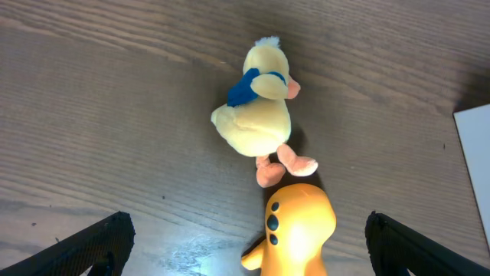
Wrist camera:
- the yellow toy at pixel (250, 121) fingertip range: 0.136 meters
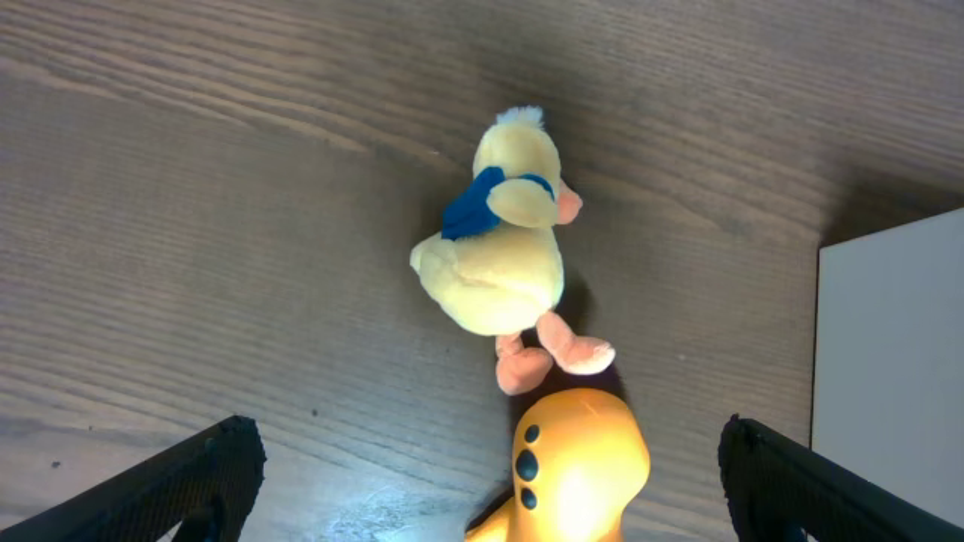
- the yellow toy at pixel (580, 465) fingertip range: 0.140 meters
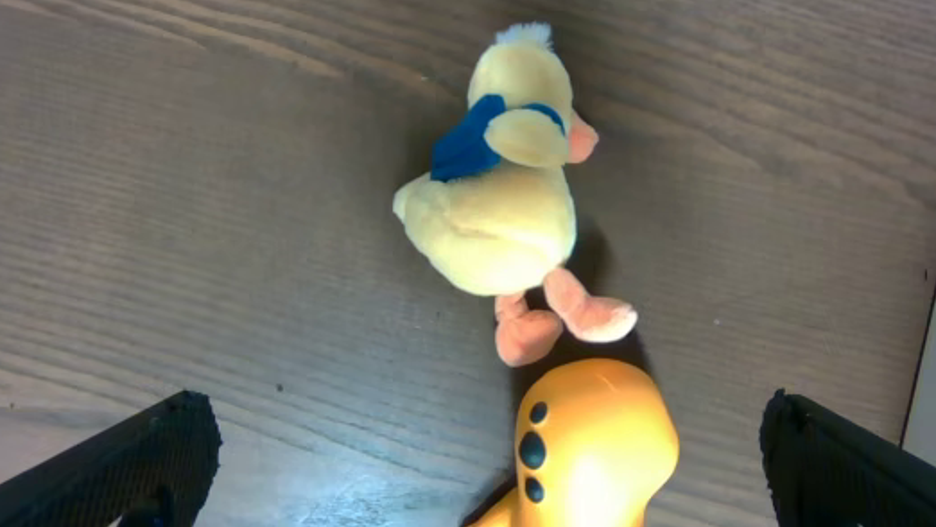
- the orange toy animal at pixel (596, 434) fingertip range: 0.140 meters
